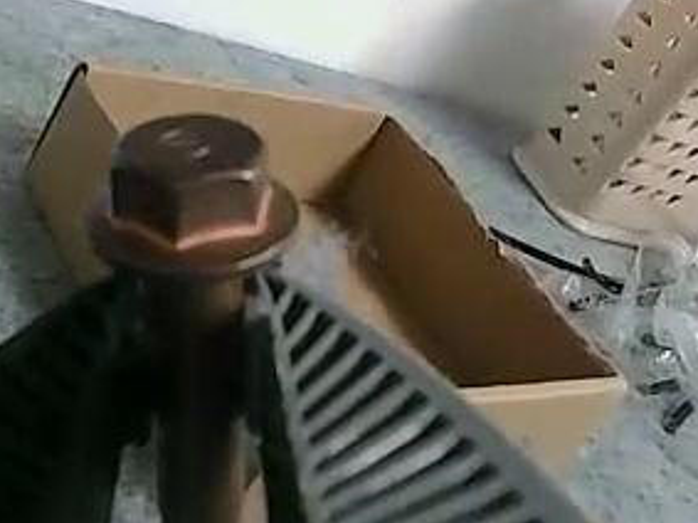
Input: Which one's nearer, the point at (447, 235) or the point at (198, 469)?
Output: The point at (198, 469).
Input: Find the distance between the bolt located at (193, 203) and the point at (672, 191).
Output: Approx. 555 mm.
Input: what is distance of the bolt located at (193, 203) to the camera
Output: Approx. 110 mm.
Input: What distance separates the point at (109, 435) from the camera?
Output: Approx. 109 mm.
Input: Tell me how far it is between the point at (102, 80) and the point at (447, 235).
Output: Approx. 156 mm.
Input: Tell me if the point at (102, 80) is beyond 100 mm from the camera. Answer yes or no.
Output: Yes.
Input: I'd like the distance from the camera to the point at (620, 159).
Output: Approx. 603 mm.
